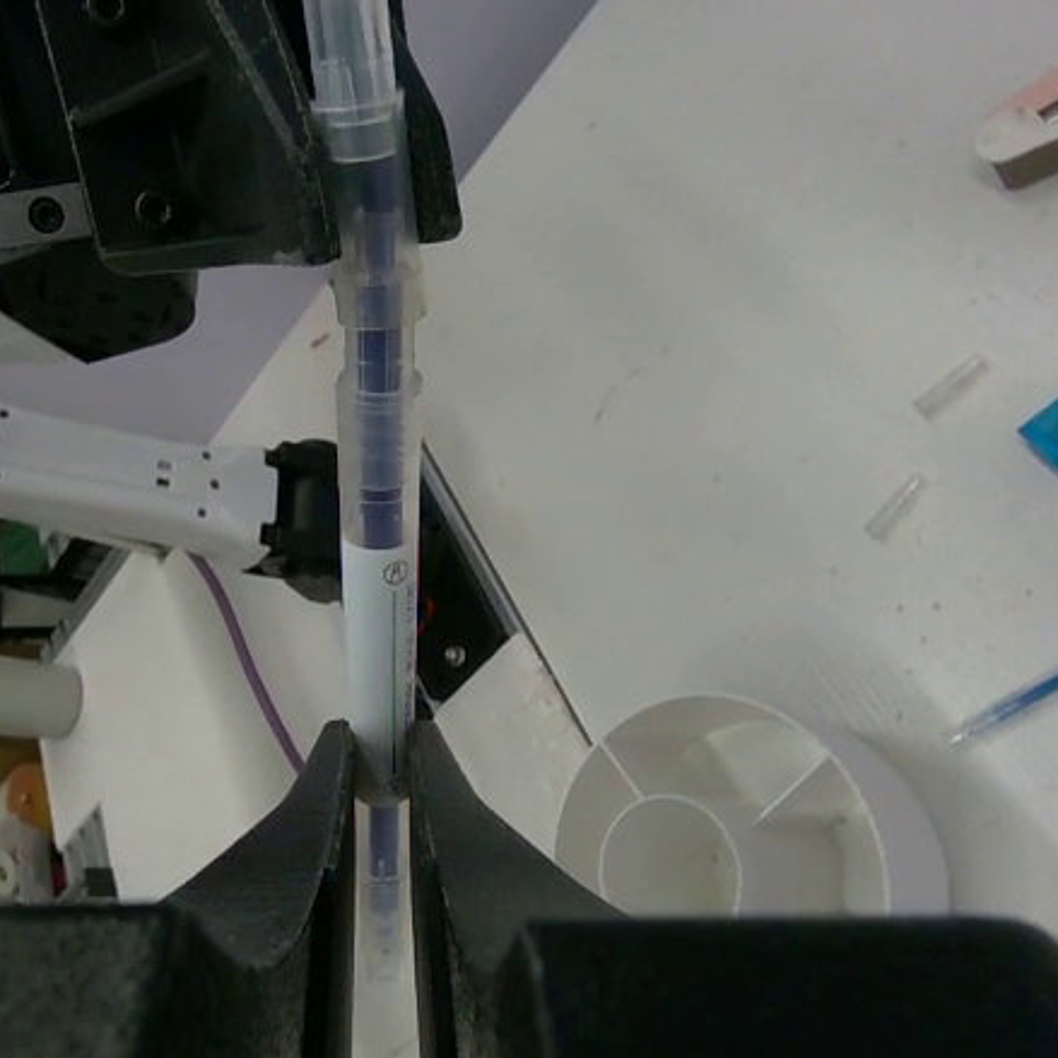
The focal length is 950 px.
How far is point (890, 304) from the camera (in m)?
0.468
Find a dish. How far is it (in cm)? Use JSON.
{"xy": [885, 830], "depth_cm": 34.5}
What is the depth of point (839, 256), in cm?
49.2
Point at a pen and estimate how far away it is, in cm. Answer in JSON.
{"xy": [374, 435], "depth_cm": 11.3}
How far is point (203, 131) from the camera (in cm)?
13.6
